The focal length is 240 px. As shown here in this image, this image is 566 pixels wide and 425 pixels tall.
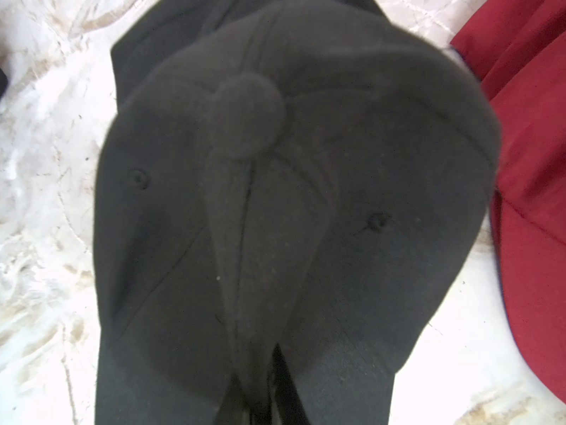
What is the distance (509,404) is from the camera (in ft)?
0.53

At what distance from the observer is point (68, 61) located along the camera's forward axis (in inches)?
7.06

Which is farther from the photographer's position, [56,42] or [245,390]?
[56,42]

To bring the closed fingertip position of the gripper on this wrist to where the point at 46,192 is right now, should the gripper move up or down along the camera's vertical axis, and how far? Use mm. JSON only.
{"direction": "up", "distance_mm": 68}

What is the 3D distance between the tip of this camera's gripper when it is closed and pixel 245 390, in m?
0.03

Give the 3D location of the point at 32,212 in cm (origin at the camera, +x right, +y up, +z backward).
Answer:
(-18.0, 0.0, -15.1)

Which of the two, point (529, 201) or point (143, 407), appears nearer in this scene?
point (143, 407)

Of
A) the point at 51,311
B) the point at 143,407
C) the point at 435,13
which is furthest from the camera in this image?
the point at 435,13

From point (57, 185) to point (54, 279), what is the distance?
0.06 meters

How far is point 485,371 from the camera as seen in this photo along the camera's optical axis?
0.535 feet

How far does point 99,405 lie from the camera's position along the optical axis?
118 millimetres

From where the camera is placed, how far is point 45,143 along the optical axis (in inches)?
6.42

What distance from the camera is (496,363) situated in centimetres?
16.5

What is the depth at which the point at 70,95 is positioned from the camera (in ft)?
0.57

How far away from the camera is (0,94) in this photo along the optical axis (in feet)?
0.55

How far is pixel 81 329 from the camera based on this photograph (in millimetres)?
140

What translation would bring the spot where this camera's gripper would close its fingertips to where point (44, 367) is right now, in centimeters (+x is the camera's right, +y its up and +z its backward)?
(-14.2, -3.9, -3.9)

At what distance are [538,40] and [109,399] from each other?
31.4cm

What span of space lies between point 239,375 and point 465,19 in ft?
0.99

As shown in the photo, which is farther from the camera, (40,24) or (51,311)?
(40,24)

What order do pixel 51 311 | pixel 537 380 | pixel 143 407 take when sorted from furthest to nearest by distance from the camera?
pixel 537 380
pixel 51 311
pixel 143 407

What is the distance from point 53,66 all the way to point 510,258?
1.170 ft

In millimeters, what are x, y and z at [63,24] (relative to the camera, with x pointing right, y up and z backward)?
(-185, 148, -186)

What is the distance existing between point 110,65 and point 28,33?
0.255ft

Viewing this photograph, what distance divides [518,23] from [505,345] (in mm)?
197

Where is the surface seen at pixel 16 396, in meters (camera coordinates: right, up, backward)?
(-0.168, -0.108, -0.127)

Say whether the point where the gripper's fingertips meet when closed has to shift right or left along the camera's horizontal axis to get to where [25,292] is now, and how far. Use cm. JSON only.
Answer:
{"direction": "left", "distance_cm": 16.4}
